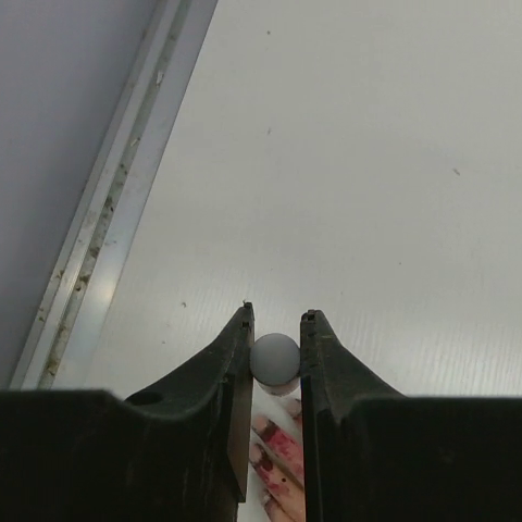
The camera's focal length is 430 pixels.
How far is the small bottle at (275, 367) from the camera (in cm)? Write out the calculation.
Physical size ≈ 1.8 cm
Opposite edges: (275, 333), (275, 395)
Size in the image = 395 − 333 = 62 px
Depth = focal length × physical size / size in the image = 430 × 1.8 / 62 = 12.5 cm
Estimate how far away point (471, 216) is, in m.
0.34
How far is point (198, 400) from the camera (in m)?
0.07
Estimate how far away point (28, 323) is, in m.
0.30
